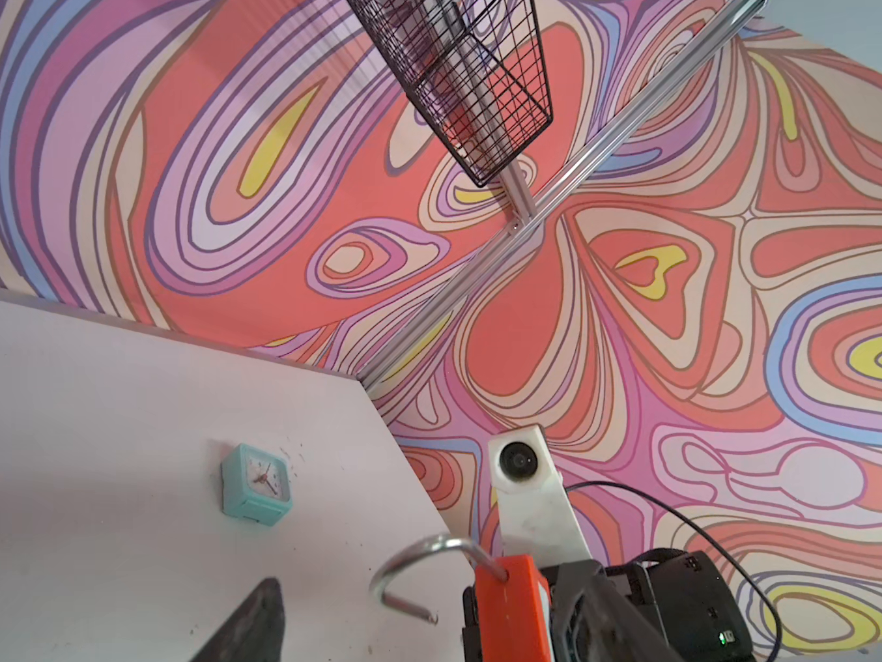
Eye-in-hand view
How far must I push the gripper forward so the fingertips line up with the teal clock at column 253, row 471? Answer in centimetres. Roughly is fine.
Around 28 centimetres forward.
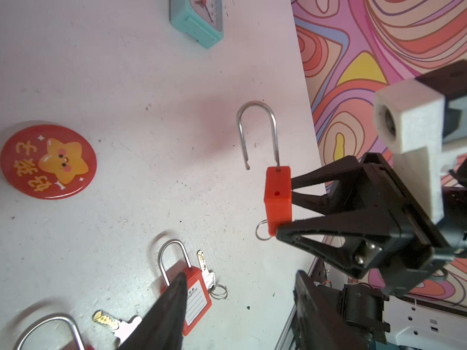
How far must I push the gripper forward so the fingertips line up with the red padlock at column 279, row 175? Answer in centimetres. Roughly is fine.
Around 8 centimetres forward.
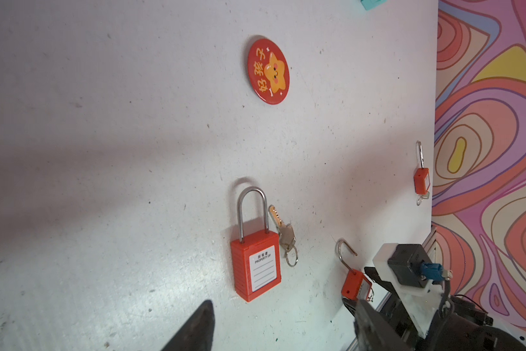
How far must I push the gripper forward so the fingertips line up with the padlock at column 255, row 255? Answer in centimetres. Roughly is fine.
Around 8 centimetres forward.
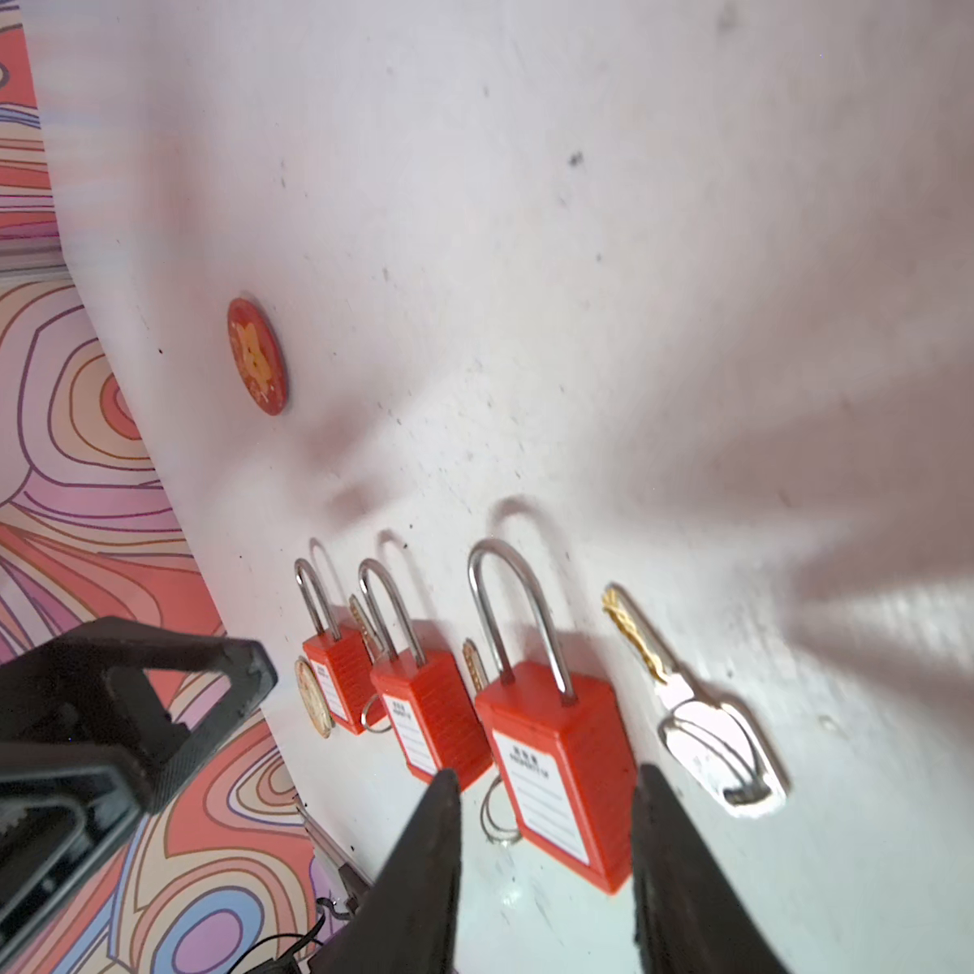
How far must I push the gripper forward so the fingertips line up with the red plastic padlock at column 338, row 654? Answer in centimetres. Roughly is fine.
Around 15 centimetres forward.
